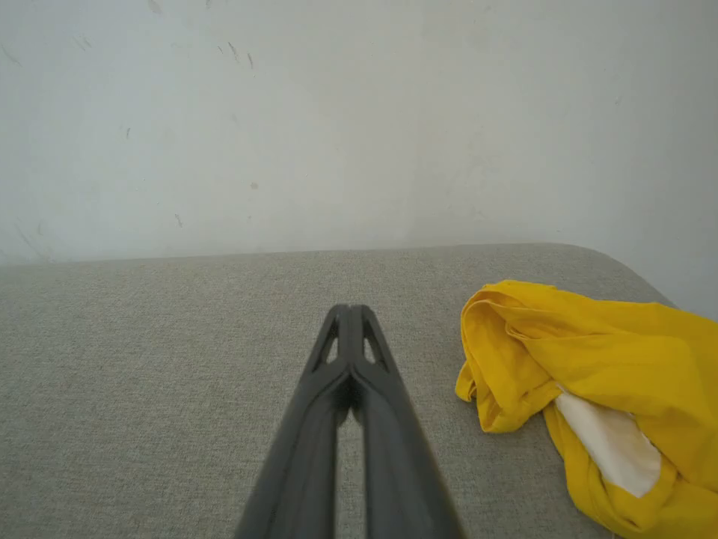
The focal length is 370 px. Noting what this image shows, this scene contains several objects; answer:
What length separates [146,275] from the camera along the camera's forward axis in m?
0.384

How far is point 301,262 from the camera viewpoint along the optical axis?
39.7 cm

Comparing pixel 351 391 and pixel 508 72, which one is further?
pixel 508 72

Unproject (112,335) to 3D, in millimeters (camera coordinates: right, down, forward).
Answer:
(-197, 53, 288)

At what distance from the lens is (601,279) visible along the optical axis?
1.200ft

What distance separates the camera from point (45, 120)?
18.18 inches

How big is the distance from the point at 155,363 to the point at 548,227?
51.7 cm

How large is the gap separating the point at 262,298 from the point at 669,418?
0.289 meters

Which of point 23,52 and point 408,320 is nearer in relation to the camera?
point 408,320

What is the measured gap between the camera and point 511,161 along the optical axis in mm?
485

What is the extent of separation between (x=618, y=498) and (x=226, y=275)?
34.3cm

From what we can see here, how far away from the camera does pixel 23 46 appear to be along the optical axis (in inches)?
16.31

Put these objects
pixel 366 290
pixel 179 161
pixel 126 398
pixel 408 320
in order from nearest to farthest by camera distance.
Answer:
pixel 126 398 → pixel 408 320 → pixel 366 290 → pixel 179 161

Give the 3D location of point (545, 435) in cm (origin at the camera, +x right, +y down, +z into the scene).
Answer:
(10.7, 9.5, 21.1)

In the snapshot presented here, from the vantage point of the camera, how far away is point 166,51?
16.48 inches

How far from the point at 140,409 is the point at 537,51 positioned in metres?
0.514

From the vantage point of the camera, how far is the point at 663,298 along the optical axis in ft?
1.171

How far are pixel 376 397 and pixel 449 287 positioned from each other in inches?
11.14

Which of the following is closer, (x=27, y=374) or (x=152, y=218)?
(x=27, y=374)

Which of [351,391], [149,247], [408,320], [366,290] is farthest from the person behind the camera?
[149,247]

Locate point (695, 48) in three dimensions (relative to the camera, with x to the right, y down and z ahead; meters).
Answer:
(0.388, -0.255, 0.408)

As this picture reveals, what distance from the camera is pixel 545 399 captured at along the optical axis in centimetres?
21.4

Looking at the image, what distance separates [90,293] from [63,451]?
0.643 ft
